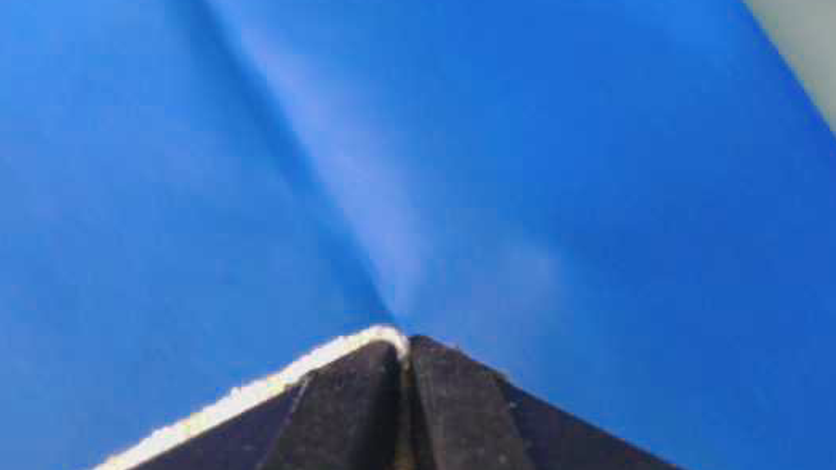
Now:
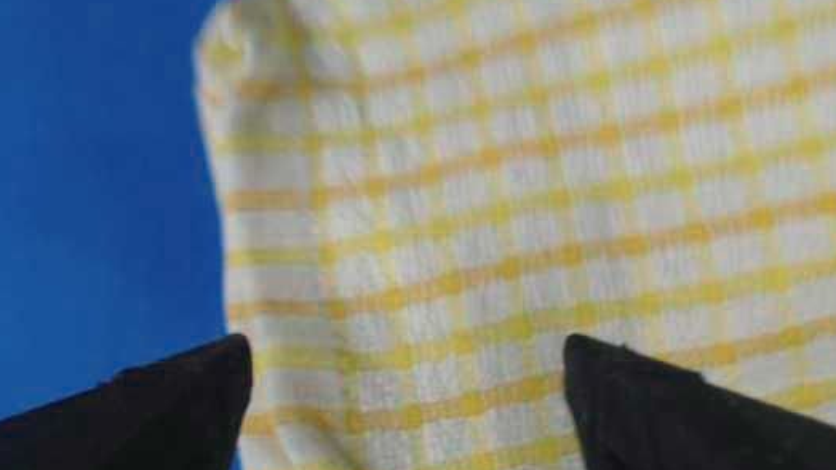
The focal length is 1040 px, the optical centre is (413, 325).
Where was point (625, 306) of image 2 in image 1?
out of view
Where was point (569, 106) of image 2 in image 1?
out of view
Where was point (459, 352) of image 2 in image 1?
out of view
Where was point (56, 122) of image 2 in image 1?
out of view
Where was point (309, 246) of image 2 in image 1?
out of view
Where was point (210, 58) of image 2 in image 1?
out of view
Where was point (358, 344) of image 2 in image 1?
out of view
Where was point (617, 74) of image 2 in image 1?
out of view
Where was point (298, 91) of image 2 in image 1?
out of view
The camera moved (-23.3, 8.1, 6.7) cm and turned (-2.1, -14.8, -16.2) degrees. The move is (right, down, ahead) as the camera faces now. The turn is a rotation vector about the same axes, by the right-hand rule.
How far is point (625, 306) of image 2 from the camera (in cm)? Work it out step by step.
Same point in image 1: out of view, so can't triangulate
Depth by eye ≈ 22.0 cm
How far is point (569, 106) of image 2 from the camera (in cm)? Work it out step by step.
Same point in image 1: out of view, so can't triangulate
Depth by eye ≈ 23.3 cm
